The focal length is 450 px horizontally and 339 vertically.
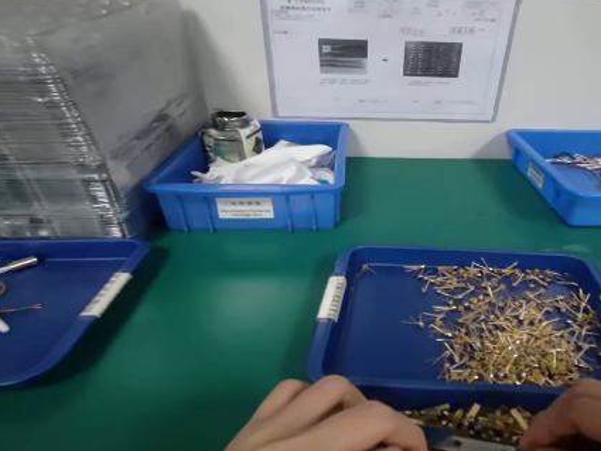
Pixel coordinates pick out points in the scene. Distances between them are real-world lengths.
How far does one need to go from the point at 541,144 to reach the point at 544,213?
19.0cm

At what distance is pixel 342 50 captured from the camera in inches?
20.96

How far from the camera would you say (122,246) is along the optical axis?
1.404 feet

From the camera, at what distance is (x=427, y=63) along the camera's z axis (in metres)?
0.530

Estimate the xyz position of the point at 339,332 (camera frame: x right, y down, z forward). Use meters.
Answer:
(0.029, 0.099, 0.335)

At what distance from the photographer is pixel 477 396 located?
25.9 centimetres

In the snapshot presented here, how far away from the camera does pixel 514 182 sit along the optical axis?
55.9 cm

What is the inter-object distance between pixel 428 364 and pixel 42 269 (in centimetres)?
32.4

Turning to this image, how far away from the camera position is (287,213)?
1.481 feet

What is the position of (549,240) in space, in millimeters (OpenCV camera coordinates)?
(250, 24, 421)

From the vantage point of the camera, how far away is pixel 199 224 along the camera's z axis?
47.1 cm

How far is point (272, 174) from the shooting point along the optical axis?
0.475 m

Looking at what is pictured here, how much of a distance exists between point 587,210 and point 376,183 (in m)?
0.256

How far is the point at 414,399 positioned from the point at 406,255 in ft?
0.555

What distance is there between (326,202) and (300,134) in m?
0.225

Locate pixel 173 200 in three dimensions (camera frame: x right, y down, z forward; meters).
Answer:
(-0.113, -0.034, 0.450)

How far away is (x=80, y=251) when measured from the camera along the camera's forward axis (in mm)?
439
